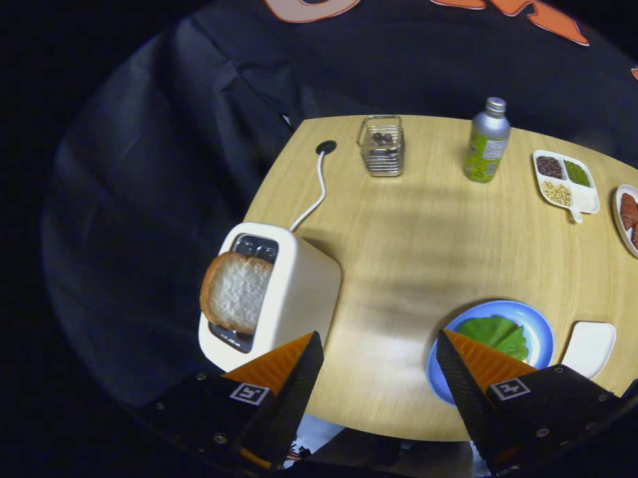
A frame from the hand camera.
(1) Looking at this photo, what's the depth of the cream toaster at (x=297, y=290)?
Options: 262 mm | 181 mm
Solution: 262 mm
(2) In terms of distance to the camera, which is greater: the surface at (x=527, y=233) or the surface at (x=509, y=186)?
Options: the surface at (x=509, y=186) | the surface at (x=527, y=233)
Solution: the surface at (x=509, y=186)
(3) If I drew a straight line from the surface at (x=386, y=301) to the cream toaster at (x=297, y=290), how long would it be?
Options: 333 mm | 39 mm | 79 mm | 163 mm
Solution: 163 mm
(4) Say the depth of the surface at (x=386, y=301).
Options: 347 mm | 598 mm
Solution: 347 mm
